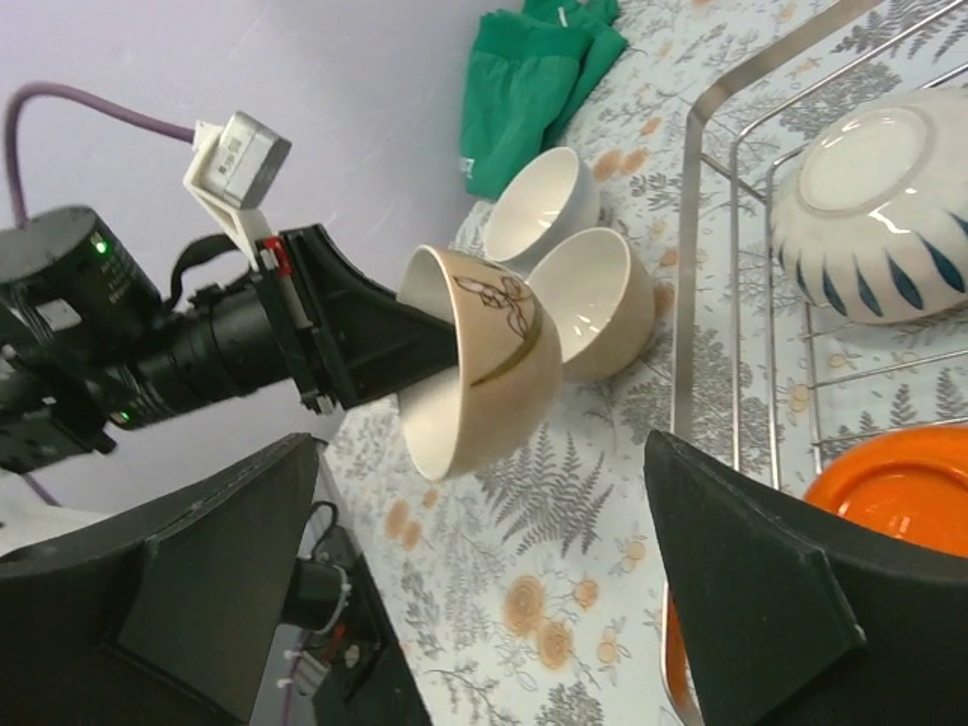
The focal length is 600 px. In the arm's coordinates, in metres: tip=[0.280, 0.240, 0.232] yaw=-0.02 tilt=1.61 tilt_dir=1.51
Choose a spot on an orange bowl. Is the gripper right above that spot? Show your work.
Orange bowl: pixel (899, 484)
Spot straight below the gripper: (854, 642)
Gap right in the image ≈ 0.058 m
Gap up in the image ≈ 0.018 m
Image right, in the arm's axes = (cos(yaw), sin(yaw)) = (cos(-0.02), sin(-0.02)) = (1.000, -0.020)
Image up, in the arm's axes = (-sin(yaw), cos(yaw)) = (0.020, 1.000)
Move = gap right × image right + gap up × image up = 0.058 × (1.000, -0.020) + 0.018 × (0.020, 1.000) = (0.058, 0.017) m
Target = tip + move = (0.280, 0.240) + (0.058, 0.017) = (0.338, 0.257) m
Length of the move = √(0.058² + 0.017²) = 0.060 m
Lined up (within 0.02 m)? 0.060 ≥ 0.02, so no
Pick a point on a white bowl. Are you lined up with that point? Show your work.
White bowl: pixel (868, 223)
Spot straight below the gripper: (854, 642)
Gap right in the image ≈ 0.095 m
Gap up in the image ≈ 0.128 m
Image right, in the arm's axes = (cos(yaw), sin(yaw)) = (cos(-0.02), sin(-0.02)) = (1.000, -0.020)
Image up, in the arm's axes = (-sin(yaw), cos(yaw)) = (0.020, 1.000)
Move = gap right × image right + gap up × image up = 0.095 × (1.000, -0.020) + 0.128 × (0.020, 1.000) = (0.098, 0.126) m
Target = tip + move = (0.280, 0.240) + (0.098, 0.126) = (0.378, 0.366) m
Length of the move = √(0.098² + 0.126²) = 0.160 m
Lined up (within 0.02 m)? 0.160 ≥ 0.02, so no
